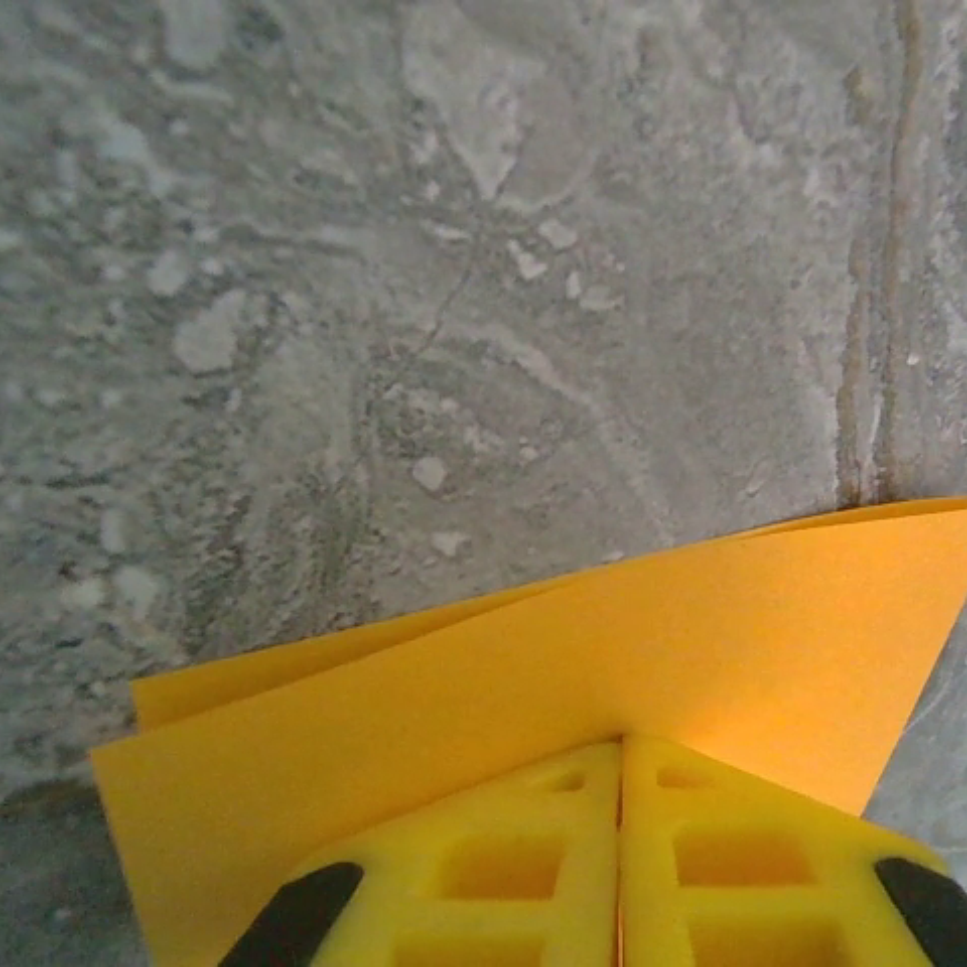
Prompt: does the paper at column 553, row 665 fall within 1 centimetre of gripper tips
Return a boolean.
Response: false

